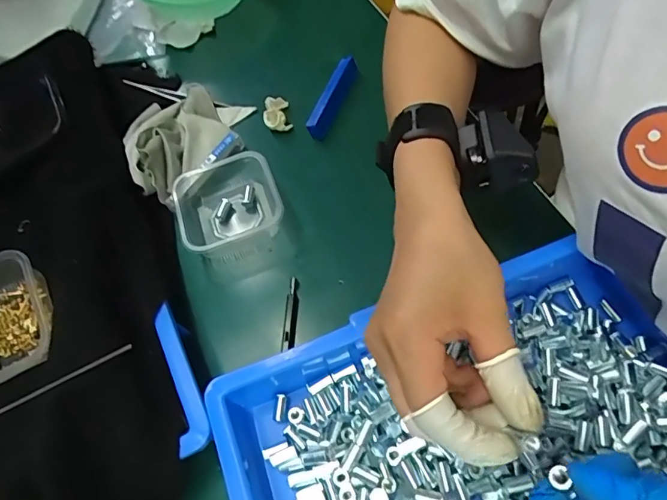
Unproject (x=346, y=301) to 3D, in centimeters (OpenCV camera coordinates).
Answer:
(1.0, 4.0, 36.8)

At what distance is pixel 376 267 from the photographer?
385 mm

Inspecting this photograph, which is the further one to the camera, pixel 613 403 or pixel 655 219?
pixel 613 403

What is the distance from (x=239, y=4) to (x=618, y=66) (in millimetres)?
453

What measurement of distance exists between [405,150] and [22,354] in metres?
0.291

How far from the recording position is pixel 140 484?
289 millimetres

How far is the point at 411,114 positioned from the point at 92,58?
38.6cm

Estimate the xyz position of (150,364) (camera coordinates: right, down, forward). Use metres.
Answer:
(-0.119, 0.075, 0.309)

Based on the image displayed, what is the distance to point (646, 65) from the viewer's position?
7.87 inches

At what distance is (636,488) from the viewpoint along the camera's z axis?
0.617 ft

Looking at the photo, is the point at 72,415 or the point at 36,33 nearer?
the point at 72,415

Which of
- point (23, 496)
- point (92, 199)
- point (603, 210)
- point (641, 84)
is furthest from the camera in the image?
point (92, 199)

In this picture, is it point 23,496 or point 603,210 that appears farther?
point 23,496

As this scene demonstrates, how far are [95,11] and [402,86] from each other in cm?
45.7

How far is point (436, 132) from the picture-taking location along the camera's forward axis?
0.294 meters

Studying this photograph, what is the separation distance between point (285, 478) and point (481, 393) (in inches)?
5.58

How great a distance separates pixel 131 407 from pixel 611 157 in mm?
297

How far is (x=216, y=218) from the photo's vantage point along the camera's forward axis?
0.406 meters

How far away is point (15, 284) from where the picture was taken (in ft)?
1.103

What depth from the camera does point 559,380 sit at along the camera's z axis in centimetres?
28.6

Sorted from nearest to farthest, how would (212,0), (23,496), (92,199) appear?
(23,496), (92,199), (212,0)

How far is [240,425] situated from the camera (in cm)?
31.3

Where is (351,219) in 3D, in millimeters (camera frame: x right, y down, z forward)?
(15, -27, 411)
